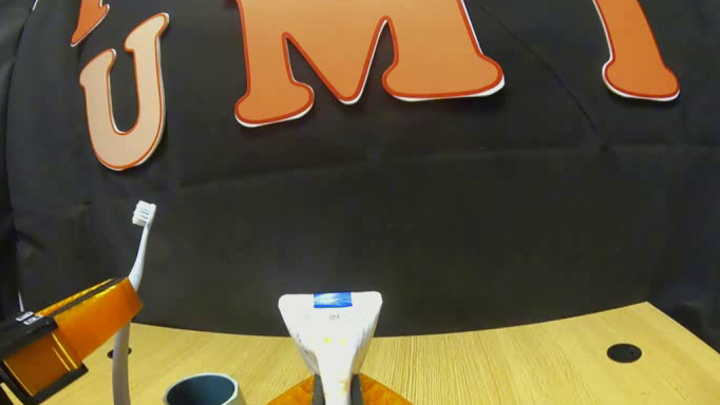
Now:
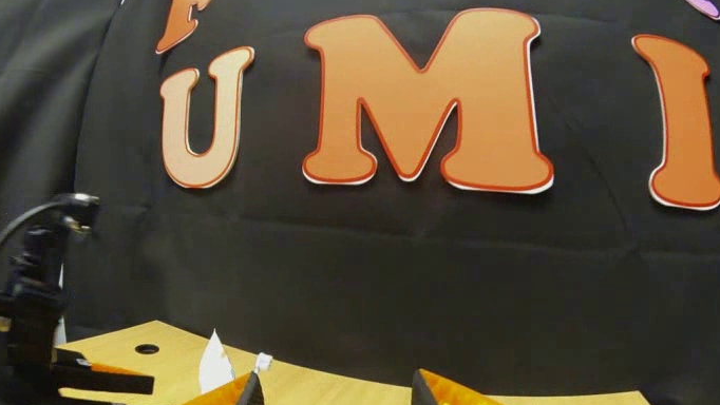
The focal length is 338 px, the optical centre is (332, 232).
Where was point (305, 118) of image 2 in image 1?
[230, 67]
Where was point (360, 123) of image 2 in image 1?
[289, 57]
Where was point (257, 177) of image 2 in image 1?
[190, 139]
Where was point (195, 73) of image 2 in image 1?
[112, 52]
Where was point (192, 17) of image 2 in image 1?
[103, 3]
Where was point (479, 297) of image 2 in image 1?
[457, 217]
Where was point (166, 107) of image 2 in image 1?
[87, 94]
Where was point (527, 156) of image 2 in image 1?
[471, 60]
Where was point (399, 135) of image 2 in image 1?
[332, 60]
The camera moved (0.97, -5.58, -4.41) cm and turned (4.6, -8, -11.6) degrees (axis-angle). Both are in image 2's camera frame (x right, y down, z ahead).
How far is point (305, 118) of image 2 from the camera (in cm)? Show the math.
Match in image 1: (230, 67)
Lens distortion: too large to triangulate
Depth by eye ≈ 50.2 cm
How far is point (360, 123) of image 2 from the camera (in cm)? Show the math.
Match in image 1: (289, 57)
Lens distortion: too large to triangulate
Depth by eye ≈ 46.2 cm
